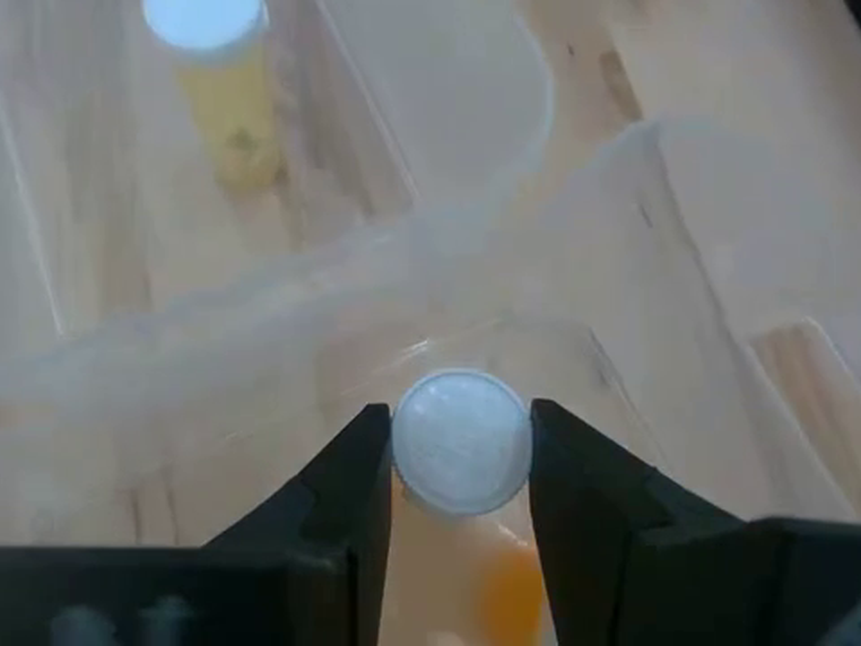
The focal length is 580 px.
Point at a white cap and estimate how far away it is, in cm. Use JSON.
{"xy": [463, 431], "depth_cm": 9.6}
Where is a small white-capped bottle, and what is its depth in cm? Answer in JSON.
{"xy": [212, 29], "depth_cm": 13.3}
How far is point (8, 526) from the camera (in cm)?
16.1
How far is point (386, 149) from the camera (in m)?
0.203
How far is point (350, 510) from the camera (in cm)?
6.8
